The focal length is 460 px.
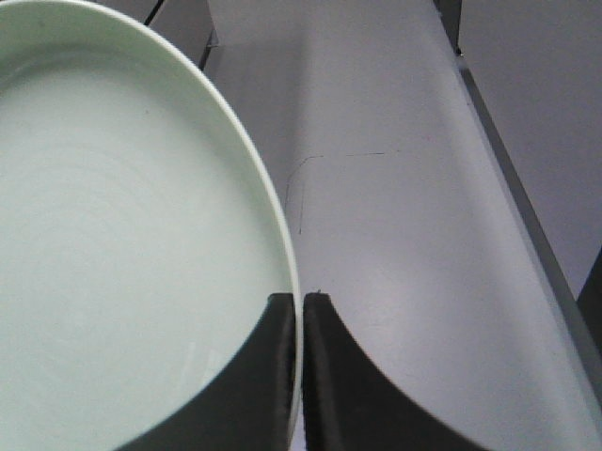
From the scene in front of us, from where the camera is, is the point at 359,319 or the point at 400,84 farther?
the point at 400,84

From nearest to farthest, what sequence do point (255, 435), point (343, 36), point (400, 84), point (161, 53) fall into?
point (255, 435) < point (161, 53) < point (400, 84) < point (343, 36)

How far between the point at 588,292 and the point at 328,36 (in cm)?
194.0

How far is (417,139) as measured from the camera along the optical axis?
70.74 inches

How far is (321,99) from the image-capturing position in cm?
210.0

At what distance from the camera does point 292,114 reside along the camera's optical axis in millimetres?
2045

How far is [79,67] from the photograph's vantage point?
0.16m

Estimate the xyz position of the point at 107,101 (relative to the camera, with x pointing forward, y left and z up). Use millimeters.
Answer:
(163, 66, 37)

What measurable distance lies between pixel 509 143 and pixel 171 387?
61.67 inches

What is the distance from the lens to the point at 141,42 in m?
0.14

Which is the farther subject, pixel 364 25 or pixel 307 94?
pixel 364 25

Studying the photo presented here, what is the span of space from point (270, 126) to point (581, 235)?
1282 millimetres

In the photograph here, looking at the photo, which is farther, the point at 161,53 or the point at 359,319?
the point at 359,319

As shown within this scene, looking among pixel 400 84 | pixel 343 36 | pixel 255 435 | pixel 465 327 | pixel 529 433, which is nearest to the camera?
pixel 255 435

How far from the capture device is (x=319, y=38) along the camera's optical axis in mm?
2542

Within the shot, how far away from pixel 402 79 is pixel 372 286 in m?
1.16

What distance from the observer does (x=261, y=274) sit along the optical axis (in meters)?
0.15

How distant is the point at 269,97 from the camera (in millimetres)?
2174

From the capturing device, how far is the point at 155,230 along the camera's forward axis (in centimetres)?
16.1

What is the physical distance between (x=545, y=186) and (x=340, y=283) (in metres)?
0.62

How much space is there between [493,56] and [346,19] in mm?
1267

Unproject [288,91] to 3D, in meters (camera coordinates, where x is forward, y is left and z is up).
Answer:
(2.185, 0.047, 0.554)

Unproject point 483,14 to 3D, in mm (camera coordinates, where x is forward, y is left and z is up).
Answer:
(1672, -664, 697)
